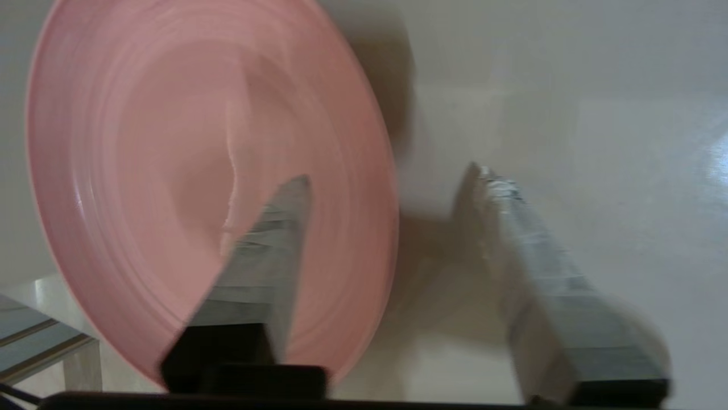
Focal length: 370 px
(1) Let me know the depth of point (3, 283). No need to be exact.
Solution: I'd estimate 28 centimetres.
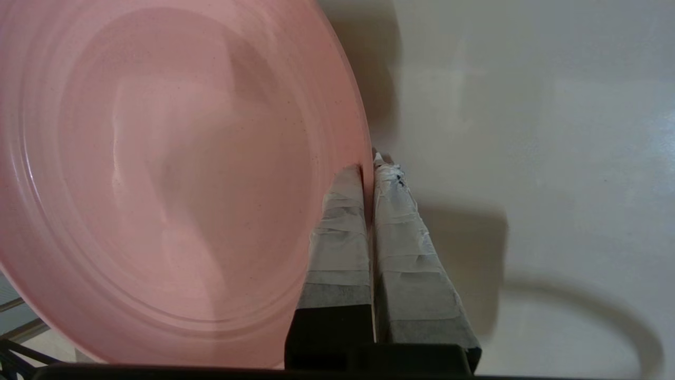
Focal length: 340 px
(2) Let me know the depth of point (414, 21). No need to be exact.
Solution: I'd estimate 14 centimetres.
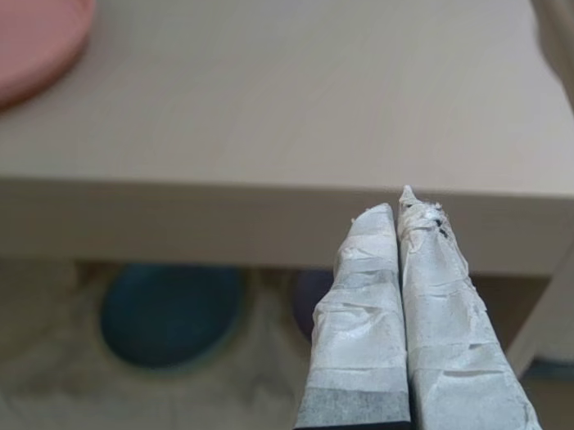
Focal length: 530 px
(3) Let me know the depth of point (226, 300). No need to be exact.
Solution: I'd estimate 72 centimetres.
